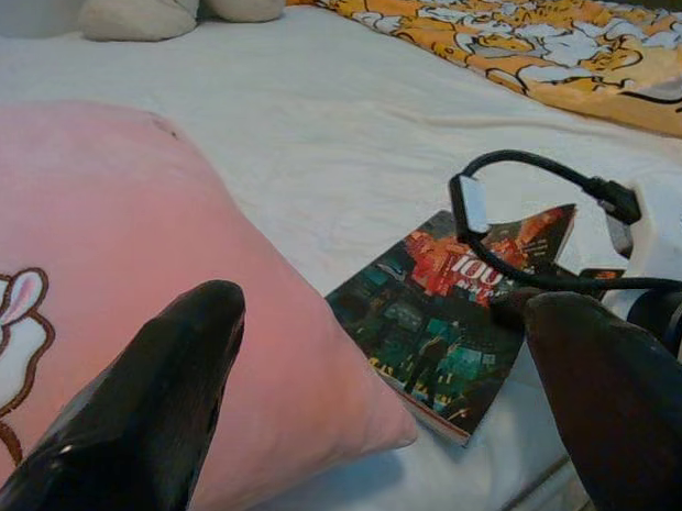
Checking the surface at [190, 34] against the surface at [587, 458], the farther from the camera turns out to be the surface at [190, 34].
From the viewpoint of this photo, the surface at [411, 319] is 32.6 cm away.
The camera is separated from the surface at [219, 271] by 22.5 cm.
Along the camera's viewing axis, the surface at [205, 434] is 8.1 cm out.
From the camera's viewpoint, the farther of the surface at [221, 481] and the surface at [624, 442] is the surface at [221, 481].
